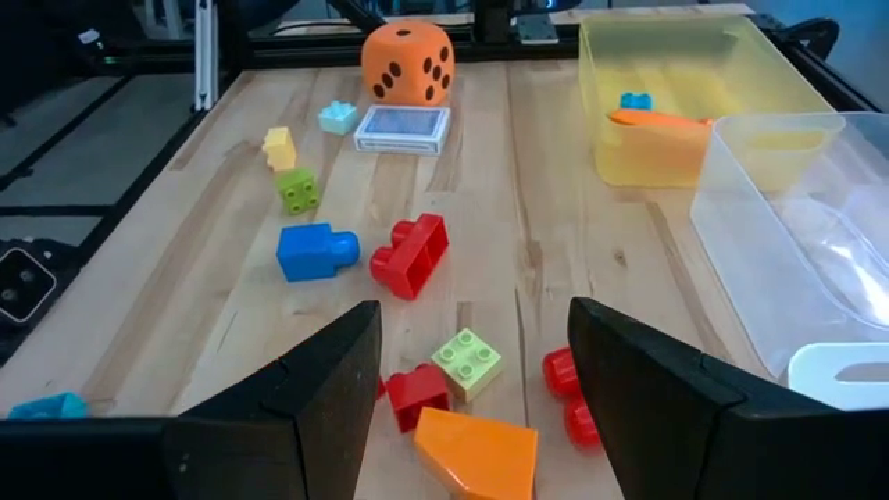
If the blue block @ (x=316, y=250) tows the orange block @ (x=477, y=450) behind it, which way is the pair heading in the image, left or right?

left

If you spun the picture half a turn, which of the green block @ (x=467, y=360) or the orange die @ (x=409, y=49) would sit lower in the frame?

the orange die

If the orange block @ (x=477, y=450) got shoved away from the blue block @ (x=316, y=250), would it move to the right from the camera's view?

yes

